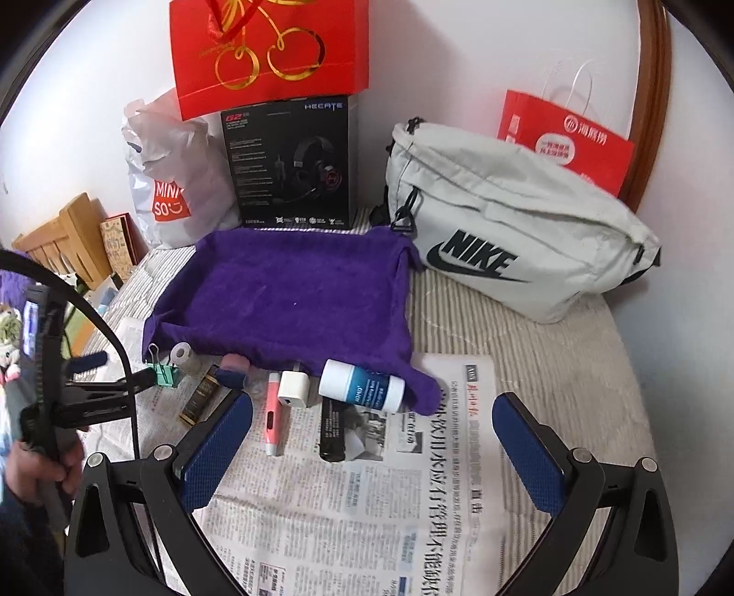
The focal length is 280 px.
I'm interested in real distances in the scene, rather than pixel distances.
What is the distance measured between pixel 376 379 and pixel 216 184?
0.417 m

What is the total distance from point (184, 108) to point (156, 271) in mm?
300

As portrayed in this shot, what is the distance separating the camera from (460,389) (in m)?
0.276

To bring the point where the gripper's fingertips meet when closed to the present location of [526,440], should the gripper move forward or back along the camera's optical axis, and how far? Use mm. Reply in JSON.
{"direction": "back", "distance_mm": 53}

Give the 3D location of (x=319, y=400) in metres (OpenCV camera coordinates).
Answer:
(-0.055, 0.090, 0.275)

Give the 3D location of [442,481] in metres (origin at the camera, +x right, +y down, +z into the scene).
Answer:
(0.063, 0.154, 0.217)

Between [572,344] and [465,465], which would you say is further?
[572,344]

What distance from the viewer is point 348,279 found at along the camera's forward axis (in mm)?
385

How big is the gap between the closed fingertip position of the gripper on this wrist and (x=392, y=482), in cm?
14.7

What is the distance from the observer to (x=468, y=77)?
1.077 ft

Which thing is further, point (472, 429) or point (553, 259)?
point (553, 259)

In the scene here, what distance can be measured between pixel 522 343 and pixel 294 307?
0.296m

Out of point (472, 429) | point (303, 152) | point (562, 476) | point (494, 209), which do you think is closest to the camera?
point (562, 476)

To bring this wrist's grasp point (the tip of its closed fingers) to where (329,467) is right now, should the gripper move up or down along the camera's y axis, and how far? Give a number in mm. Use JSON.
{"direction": "down", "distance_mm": 105}

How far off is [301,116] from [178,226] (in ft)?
0.937

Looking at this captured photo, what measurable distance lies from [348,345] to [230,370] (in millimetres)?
135

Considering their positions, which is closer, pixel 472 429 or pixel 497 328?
pixel 472 429

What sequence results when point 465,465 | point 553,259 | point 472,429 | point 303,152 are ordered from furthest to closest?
point 303,152 > point 553,259 > point 472,429 > point 465,465

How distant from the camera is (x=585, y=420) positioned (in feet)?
0.816

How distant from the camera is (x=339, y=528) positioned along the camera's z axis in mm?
186

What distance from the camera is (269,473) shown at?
21.9 cm

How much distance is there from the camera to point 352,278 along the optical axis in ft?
1.264

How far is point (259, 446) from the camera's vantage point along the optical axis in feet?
0.778

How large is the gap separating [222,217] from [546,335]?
0.572 meters

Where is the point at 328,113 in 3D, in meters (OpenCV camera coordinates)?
(-0.063, -0.280, 0.325)

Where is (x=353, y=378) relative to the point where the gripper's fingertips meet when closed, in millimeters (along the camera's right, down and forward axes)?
(-18, 22, 117)

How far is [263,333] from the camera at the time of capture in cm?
32.1
